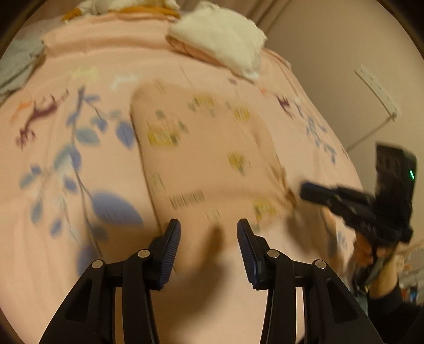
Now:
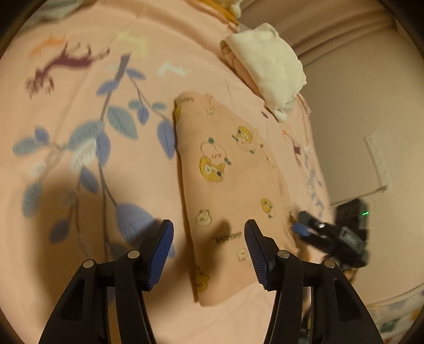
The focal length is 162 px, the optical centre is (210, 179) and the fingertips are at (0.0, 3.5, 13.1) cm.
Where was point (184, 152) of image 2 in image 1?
[141, 137]
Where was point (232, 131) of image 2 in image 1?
[189, 105]
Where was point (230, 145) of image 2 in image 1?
[189, 116]
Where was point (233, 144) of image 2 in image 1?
[192, 115]
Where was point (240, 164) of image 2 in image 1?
[200, 130]
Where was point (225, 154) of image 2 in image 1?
[182, 125]
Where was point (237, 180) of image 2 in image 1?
[198, 144]
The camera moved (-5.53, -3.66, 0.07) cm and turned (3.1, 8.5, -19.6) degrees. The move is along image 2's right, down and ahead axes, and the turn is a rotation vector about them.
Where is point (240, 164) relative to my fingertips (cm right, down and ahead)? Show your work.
Same point in image 1: (200, 130)
Lens distortion: small
Corrected for the turn = (200, 130) rotated by (-3.1, -8.5, 19.6) degrees = (192, 134)
Parallax in x = 192 − 240 = -48 px
Pixels from centre = 192 − 210 = -18 px
Depth = (focal length × move right − pixels from centre × move ahead) / parallax = (162 × (-5.53) − (-18) × 0.07) / (-48) = (-895.86 − (-1.26)) / (-48) = -894.6 / (-48) = 18.6 cm
Right of the camera = (x − centre x) × depth / focal length = (240 − 210) × 18.6 / 162 = 3.4 cm
Down from the camera = (y − centre y) × depth / focal length = (164 − 179) × 18.6 / 162 = -1.7 cm
From the fingertips = (right, down, depth) − fingertips = (3.4, -1.7, 18.6) − (0.0, 3.5, 13.1) = (3.4, -5.2, 5.5) cm
If I closed now, would that point be between the fingertips? no
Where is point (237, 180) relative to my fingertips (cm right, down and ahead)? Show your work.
Same point in image 1: (198, 144)
Lens distortion: small
Corrected for the turn = (198, 144) rotated by (-3.1, -8.5, 19.6) degrees = (185, 146)
Parallax in x = 185 − 237 = -52 px
Pixels from centre = 185 − 210 = -25 px
Depth = (focal length × move right − pixels from centre × move ahead) / parallax = (162 × (-5.53) − (-25) × 0.07) / (-52) = (-895.86 − (-1.75)) / (-52) = -894.11 / (-52) = 17.2 cm
Right of the camera = (x − centre x) × depth / focal length = (237 − 210) × 17.2 / 162 = 2.9 cm
Down from the camera = (y − centre y) × depth / focal length = (180 − 179) × 17.2 / 162 = 0.1 cm
From the fingertips = (right, down, depth) − fingertips = (2.9, 0.1, 17.2) − (0.0, 3.5, 13.1) = (2.9, -3.4, 4.1) cm
If I closed now, would that point be between the fingertips? no
